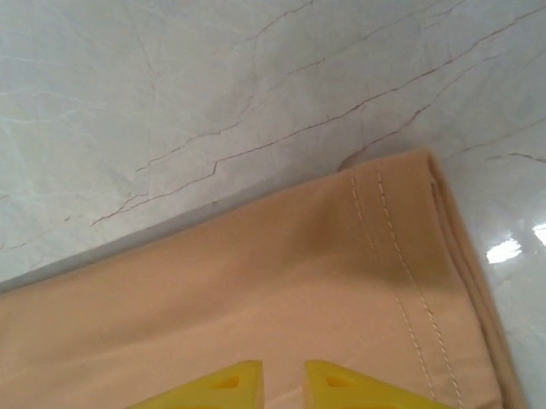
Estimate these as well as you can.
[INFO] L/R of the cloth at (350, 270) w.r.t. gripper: Right
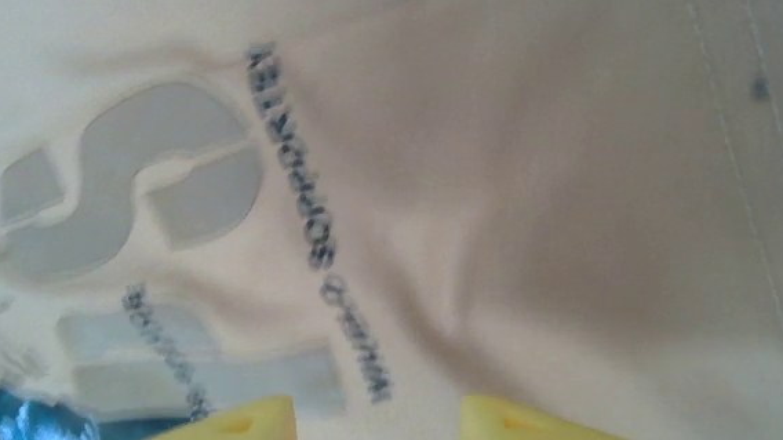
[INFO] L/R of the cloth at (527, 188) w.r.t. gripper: Right
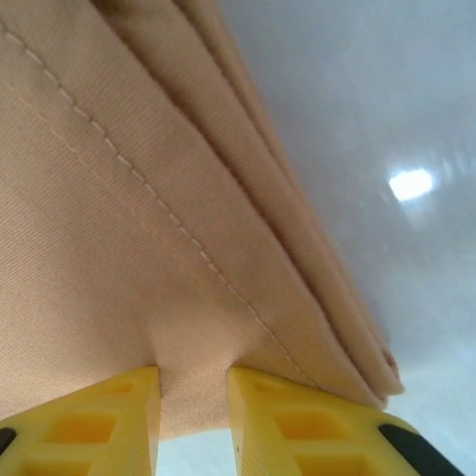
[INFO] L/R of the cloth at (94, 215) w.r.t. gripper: Left
